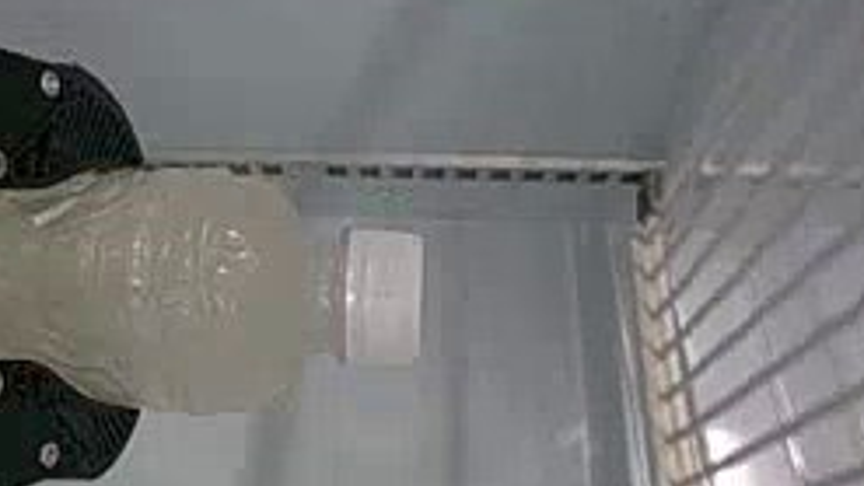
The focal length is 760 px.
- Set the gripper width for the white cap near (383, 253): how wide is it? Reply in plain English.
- From the image, the width of the white cap near (383, 253) is estimated at 1.5 cm.
